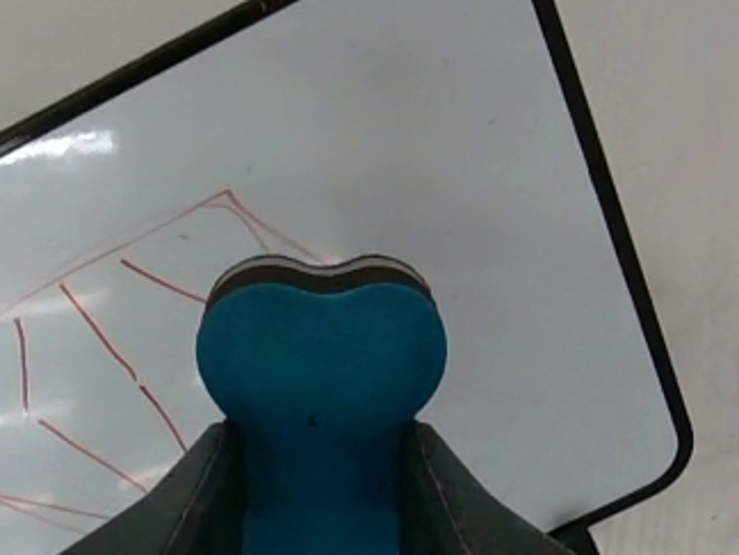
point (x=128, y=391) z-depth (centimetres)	27
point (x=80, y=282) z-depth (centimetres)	25
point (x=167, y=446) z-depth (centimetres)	28
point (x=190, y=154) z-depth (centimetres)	25
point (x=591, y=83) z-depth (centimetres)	39
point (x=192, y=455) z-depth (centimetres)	12
